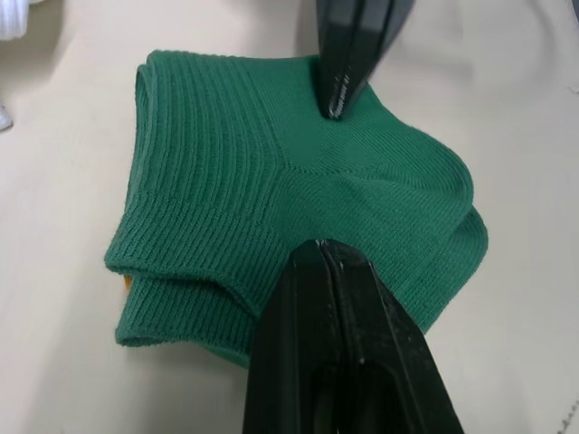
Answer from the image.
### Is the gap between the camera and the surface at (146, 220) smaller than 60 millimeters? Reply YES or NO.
NO

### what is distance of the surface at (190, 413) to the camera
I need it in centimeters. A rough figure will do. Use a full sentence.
The camera sees the surface at (190, 413) at a depth of 9 centimeters.

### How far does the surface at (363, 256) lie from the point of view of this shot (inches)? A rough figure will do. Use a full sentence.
Seen from the camera, the surface at (363, 256) lies at a depth of 3 inches.

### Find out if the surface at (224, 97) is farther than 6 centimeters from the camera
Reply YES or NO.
YES

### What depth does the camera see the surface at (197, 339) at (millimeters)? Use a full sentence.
Seen from the camera, the surface at (197, 339) lies at a depth of 83 millimeters.

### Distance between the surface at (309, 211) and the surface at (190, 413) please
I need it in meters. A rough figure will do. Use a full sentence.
The distance of the surface at (309, 211) from the surface at (190, 413) is about 0.06 meters.

